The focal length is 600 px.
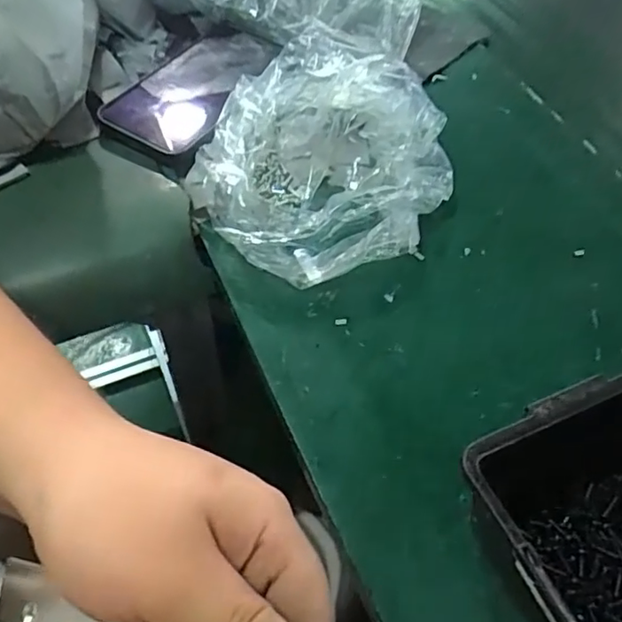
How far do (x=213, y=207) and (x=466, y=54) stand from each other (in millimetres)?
283

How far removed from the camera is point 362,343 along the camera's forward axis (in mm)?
327

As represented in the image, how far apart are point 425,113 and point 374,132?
0.034 metres

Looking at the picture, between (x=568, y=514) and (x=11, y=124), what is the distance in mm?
373

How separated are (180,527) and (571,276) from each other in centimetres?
27.4

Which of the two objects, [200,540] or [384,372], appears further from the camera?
[384,372]

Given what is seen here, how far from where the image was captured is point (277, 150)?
39.0 cm

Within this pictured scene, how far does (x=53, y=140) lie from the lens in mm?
384

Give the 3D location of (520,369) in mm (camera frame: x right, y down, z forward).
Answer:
(113, 31, 323)

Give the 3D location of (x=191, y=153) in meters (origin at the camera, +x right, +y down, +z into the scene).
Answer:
(-0.075, -0.099, 0.378)

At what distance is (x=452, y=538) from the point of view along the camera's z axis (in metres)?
0.269

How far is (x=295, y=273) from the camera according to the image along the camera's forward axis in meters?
0.342

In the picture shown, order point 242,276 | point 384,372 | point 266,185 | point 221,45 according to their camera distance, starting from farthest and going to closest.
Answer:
point 221,45 > point 266,185 > point 242,276 > point 384,372

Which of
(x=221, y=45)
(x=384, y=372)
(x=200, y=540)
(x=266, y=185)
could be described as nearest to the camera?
(x=200, y=540)

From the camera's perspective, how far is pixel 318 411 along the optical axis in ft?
0.987

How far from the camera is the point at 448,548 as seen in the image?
267 mm

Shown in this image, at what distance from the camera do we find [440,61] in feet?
1.583

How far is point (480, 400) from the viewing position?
308mm

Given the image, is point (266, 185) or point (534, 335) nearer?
point (534, 335)

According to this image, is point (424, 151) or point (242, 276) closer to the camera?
point (242, 276)

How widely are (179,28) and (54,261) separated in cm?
23.2

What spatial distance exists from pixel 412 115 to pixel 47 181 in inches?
9.27

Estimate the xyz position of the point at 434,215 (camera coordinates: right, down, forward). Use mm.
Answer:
(78, -60, 376)
